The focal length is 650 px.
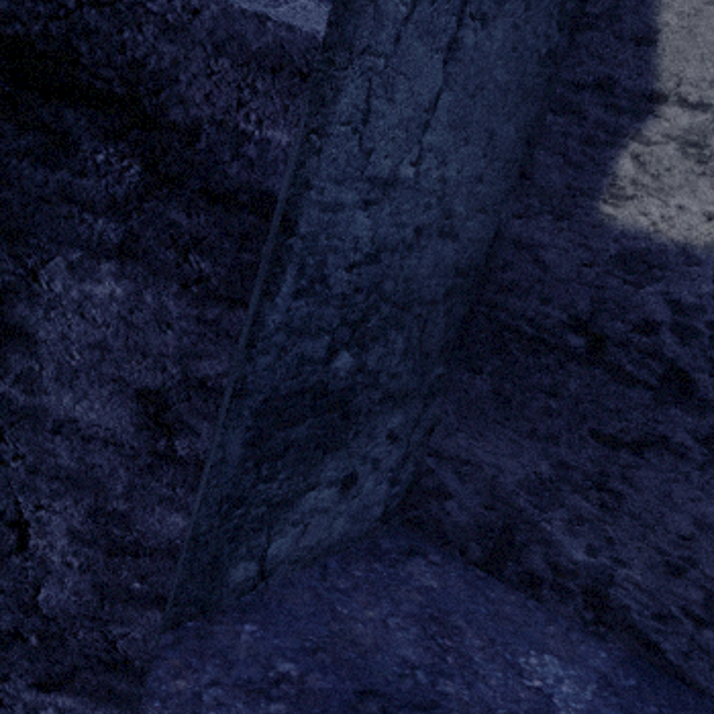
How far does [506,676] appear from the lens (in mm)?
3478

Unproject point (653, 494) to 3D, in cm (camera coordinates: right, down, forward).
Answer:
(186, 88, 411)

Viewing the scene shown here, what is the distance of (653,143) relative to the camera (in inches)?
163

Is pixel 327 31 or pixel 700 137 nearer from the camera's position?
pixel 327 31

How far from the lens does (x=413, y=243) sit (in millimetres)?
3565

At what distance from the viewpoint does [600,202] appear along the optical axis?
4.28 metres

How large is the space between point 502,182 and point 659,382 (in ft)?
5.19

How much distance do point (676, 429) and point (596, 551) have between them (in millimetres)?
947

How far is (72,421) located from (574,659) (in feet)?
11.9

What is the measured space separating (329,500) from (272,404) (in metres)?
1.08

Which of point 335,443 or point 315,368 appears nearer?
point 315,368

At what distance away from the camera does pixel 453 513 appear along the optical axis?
15.7ft

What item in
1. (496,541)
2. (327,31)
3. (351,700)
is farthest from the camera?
(496,541)

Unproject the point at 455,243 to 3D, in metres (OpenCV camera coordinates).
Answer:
(0.59, -0.66, 4.00)

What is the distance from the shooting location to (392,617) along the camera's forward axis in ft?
12.1

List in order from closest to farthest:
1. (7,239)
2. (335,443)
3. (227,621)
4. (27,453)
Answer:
(7,239)
(27,453)
(227,621)
(335,443)

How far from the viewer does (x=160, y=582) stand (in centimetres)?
138

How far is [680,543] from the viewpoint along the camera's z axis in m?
4.03

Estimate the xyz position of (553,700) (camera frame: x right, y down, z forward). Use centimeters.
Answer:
(105, 186, 340)

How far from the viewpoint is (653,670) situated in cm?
406

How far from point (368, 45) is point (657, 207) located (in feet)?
7.60

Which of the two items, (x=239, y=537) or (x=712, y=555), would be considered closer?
(x=239, y=537)

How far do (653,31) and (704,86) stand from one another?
0.47 m
